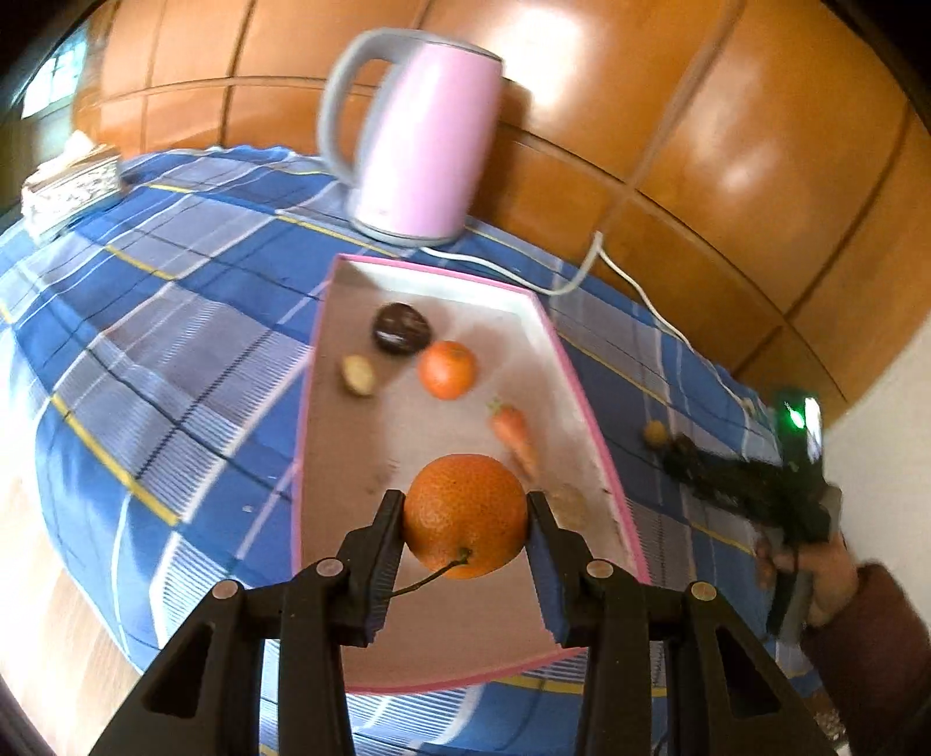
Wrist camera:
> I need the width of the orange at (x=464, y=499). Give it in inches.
1.4in
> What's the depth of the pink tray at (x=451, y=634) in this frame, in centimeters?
15.0cm
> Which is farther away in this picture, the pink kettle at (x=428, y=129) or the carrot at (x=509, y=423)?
the pink kettle
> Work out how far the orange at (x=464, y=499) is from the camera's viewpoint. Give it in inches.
3.7in
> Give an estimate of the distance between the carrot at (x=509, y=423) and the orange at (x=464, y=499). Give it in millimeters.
136mm
